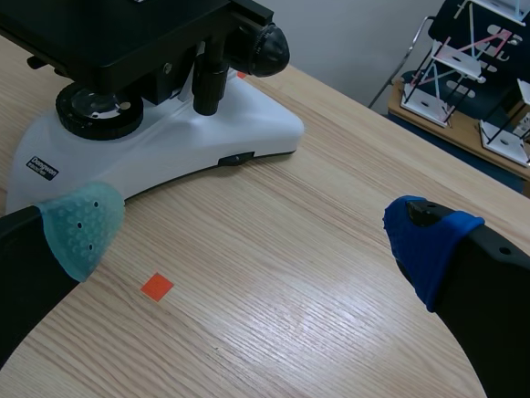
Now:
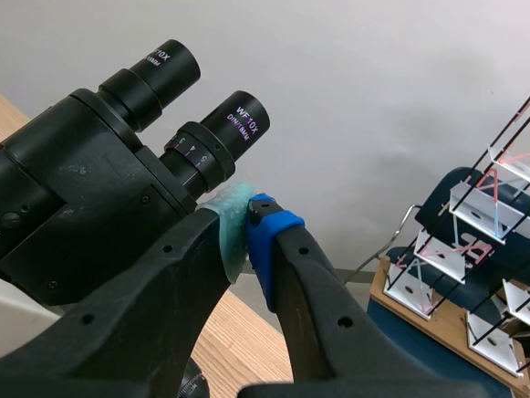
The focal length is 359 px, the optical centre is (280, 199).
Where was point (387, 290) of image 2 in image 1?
[404, 103]
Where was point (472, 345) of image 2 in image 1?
[486, 144]
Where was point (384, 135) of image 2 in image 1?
out of view
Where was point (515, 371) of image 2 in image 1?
[525, 162]
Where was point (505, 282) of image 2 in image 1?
[520, 81]
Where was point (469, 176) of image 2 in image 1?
out of view
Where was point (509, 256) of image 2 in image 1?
[525, 53]
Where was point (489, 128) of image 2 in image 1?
out of view
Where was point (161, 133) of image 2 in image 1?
out of view
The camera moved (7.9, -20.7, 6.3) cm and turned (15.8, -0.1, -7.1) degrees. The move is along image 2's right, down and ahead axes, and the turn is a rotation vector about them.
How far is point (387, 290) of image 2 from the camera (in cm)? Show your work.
Same point in image 1: (404, 103)
Lens distortion: small
Corrected for the turn = (404, 103) rotated by (-15.8, 0.1, 7.1) degrees = (406, 219)
Parallax in y = 219 − 290 = -71 px
Pixels from centre = 219 − 199 = 20 px
Depth = (focal length × move down − pixels from centre × move ahead) / parallax = (359 × (-20.7) − 20 × 6.3) / (-71) = (-7431.3 − 126) / (-71) = -7557.3 / (-71) = 106.4 cm
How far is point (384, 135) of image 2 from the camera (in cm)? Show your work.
Same point in image 1: out of view, so can't triangulate
Estimated depth ≈ 117.3 cm
